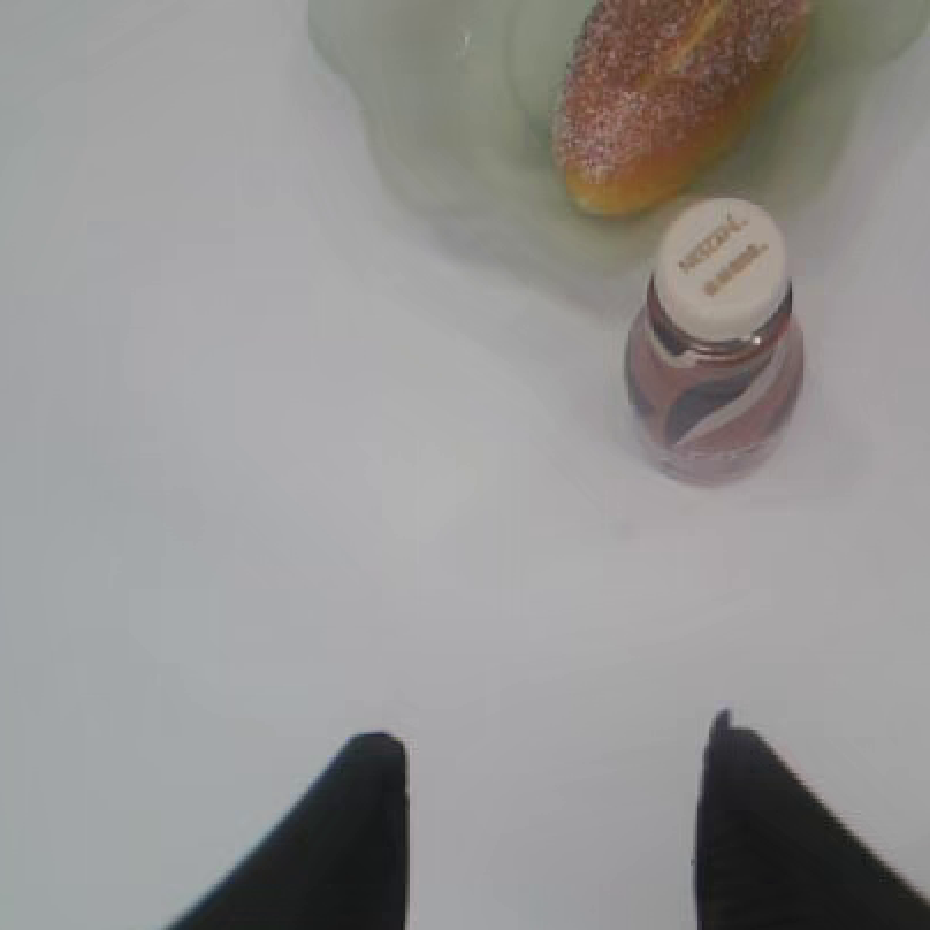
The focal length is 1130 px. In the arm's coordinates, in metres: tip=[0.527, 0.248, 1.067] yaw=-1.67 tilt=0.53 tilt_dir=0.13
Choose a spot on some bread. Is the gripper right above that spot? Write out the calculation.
Bread: at (671, 79)
Where the gripper would land: (645, 716)
Offset right in the image ≈ 0.012 m
Offset up in the image ≈ 0.214 m
Image right, in the arm's axes = (cos(yaw), sin(yaw)) = (cos(-1.67), sin(-1.67)) = (-0.099, -0.995)
Image up, in the arm's axes = (-sin(yaw), cos(yaw)) = (0.995, -0.099)
Move = offset right · image right + offset up · image up = 0.012 · (-0.099, -0.995) + 0.214 · (0.995, -0.099) = (0.212, -0.033) m
Goal = tip + move = (0.527, 0.248) + (0.212, -0.033) = (0.739, 0.215) m
Length of the move = √(0.212² + (-0.033)²) = 0.215 m
Lined up (within 0.02 m)? 0.215 ≥ 0.02, so no
